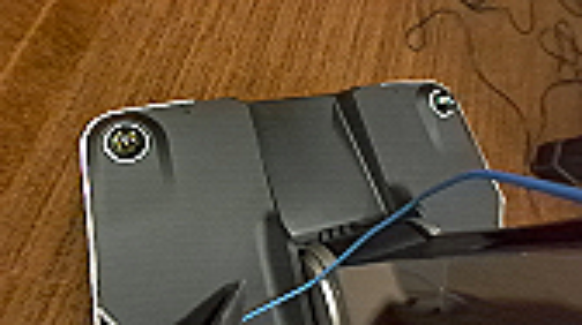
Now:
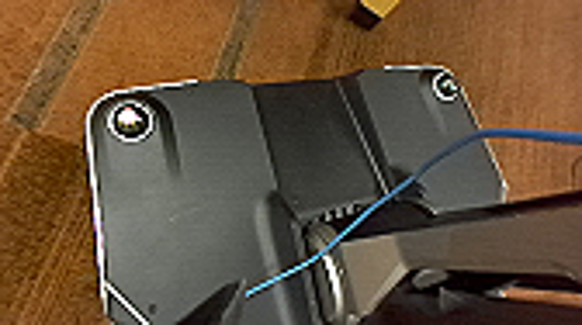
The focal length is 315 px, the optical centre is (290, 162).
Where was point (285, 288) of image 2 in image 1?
[283, 311]
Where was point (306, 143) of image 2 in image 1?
[303, 161]
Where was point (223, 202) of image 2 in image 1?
[219, 223]
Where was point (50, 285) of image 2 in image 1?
[43, 303]
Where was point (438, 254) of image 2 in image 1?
[434, 284]
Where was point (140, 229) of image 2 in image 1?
[135, 252]
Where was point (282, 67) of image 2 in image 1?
[279, 81]
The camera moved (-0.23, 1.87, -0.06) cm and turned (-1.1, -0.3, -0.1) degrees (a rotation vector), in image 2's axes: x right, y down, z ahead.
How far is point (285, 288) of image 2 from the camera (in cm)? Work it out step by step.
Same point in image 1: (283, 311)
Lens distortion: small
Without the rotation = (283, 311) rotated by (1.1, 0.3, 0.1) degrees = (284, 304)
Shift in y = 304 - 288 = 16 px
Pixels from centre = 304 - 162 = 142 px
Depth = (focal length * move down - pixels from centre * move ahead) / shift = (315 * 1.87 - 142 * (-0.06)) / 16 = (589.05 - (-8.52)) / 16 = 597.57 / 16 = 37.3 cm
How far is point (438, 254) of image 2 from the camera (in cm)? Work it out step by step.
Same point in image 1: (434, 284)
Lens distortion: small
Without the rotation = (434, 284) rotated by (1.1, 0.3, 0.1) degrees = (435, 278)
Shift in y = 278 - 254 = 24 px
Pixels from centre = 278 - 162 = 116 px
Depth = (focal length * move down - pixels from centre * move ahead) / shift = (315 * 1.87 - 116 * (-0.06)) / 24 = (589.05 - (-6.96)) / 24 = 596.01 / 24 = 24.8 cm
